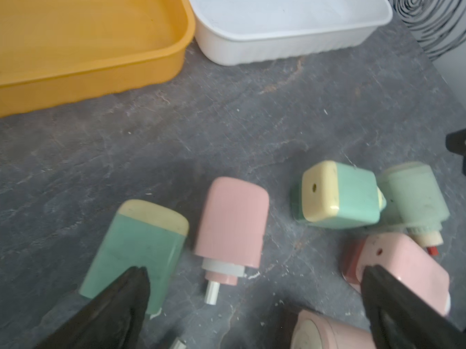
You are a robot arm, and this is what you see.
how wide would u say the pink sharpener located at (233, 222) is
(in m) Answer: 0.053 metres.
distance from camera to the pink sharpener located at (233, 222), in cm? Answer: 18.8 centimetres.
